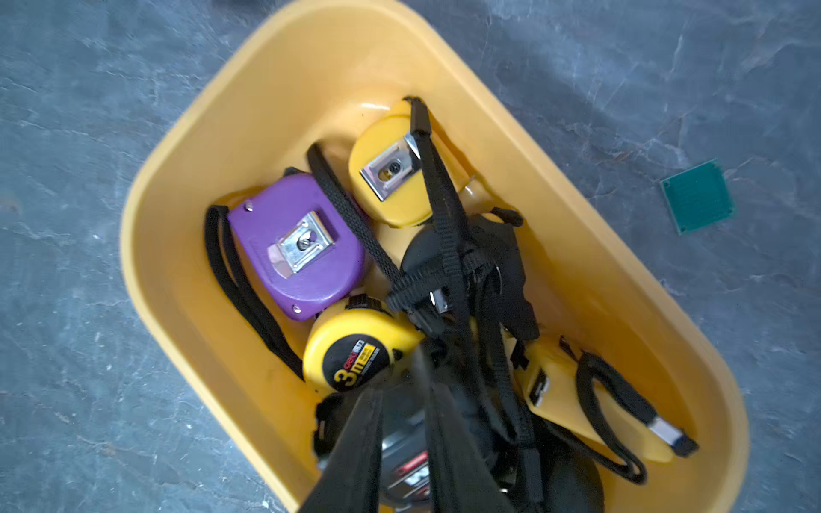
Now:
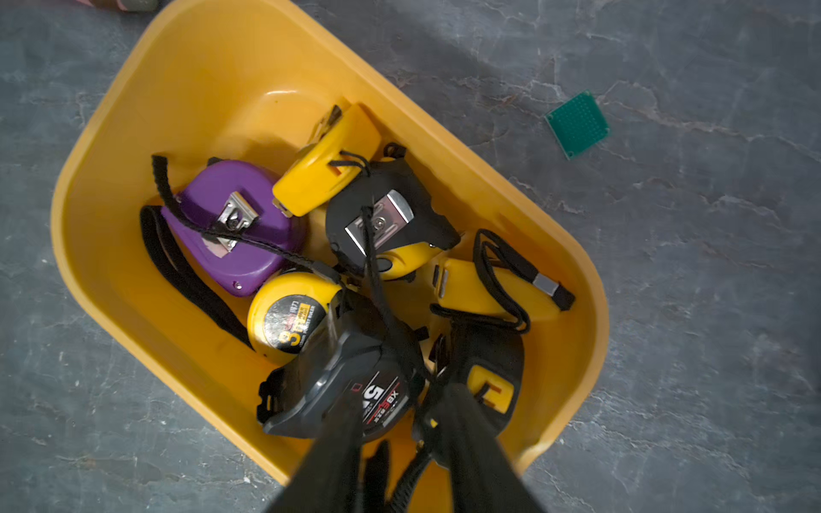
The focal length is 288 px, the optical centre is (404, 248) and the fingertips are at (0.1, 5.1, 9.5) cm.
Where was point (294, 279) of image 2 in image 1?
[362, 317]
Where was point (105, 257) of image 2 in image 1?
[166, 260]
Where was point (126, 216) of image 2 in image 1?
[193, 214]
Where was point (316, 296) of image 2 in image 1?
[384, 338]
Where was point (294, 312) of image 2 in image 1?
[356, 352]
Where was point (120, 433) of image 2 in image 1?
[144, 427]
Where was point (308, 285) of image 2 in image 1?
[376, 326]
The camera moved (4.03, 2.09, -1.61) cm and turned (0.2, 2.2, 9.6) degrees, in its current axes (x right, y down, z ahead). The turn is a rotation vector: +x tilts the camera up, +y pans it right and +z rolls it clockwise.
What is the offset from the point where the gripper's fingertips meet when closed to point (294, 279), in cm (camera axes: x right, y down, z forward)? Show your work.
In image 1: (362, 317)
Lens distortion: small
With the camera's turn undone = (362, 317) rotated by (-0.2, -2.2, -9.6) degrees = (363, 325)
Shift in x = 363 - 294 = 69 px
Pixels from centre = 363 - 404 = -41 px
Depth = (focal length * move right - pixels from centre * move ahead) / shift = (288 * 4.03 - (-41) * (-1.61)) / 69 = (1160.64 - 66.01) / 69 = 1094.63 / 69 = 15.9 cm
Right of the camera = (x - centre x) * depth / focal length = (294 - 404) * 15.9 / 288 = -6.1 cm
Down from the camera = (y - centre y) * depth / focal length = (279 - 248) * 15.9 / 288 = 1.7 cm
From the fingertips = (right, down, depth) - fingertips = (-6.1, 1.7, 15.9) - (0.1, 5.1, 9.5) = (-6.2, -3.4, 6.4) cm
Between the fingers? no
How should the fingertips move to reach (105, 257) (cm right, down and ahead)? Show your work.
In image 1: (166, 260)
Lens distortion: small
With the camera's turn undone = (166, 260) rotated by (-0.2, -2.2, -9.6) degrees = (152, 303)
Shift in x = 152 - 105 = 47 px
Pixels from centre = 152 - 404 = -252 px
Depth = (focal length * move right - pixels from centre * move ahead) / shift = (288 * 4.03 - (-252) * (-1.61)) / 47 = (1160.64 - 405.72) / 47 = 754.92 / 47 = 16.1 cm
Right of the camera = (x - centre x) * depth / focal length = (105 - 404) * 16.1 / 288 = -16.7 cm
Down from the camera = (y - centre y) * depth / focal length = (257 - 248) * 16.1 / 288 = 0.5 cm
From the fingertips = (right, down, depth) - fingertips = (-16.7, 0.5, 16.1) - (0.1, 5.1, 9.5) = (-16.8, -4.6, 6.6) cm
Between the fingers? no
